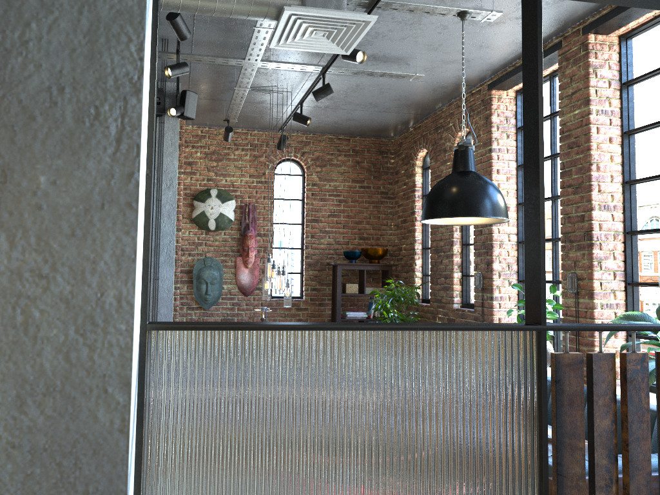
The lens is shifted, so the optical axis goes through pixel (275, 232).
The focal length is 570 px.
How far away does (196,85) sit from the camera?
5.49 meters

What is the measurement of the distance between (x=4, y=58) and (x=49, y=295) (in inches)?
13.2

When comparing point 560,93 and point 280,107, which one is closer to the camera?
point 560,93

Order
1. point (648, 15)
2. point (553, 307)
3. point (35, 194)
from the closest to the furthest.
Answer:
point (35, 194), point (648, 15), point (553, 307)

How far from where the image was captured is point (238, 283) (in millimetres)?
6876

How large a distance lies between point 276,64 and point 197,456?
3988mm

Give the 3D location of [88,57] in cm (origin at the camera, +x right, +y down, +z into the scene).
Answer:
(-27, -25, 81)

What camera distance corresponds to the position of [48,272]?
78cm

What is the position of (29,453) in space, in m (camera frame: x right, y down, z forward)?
(-0.33, 0.30, 0.76)

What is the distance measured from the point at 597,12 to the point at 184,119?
11.3 feet

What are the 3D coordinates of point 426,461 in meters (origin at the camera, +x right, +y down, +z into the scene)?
(0.27, 0.40, 1.00)

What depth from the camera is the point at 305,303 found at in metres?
7.03

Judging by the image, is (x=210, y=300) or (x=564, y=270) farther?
(x=210, y=300)

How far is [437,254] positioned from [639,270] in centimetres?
235

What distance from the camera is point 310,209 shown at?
713 centimetres

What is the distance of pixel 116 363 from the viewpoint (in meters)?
0.79

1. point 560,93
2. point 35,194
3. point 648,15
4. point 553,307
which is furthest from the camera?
point 553,307

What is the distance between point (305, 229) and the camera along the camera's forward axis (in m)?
7.12

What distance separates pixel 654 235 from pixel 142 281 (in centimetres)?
380

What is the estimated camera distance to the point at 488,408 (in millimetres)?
1030

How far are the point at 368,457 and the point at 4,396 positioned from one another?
0.60 m

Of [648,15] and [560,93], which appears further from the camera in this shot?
[560,93]

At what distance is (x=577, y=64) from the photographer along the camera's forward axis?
399 centimetres
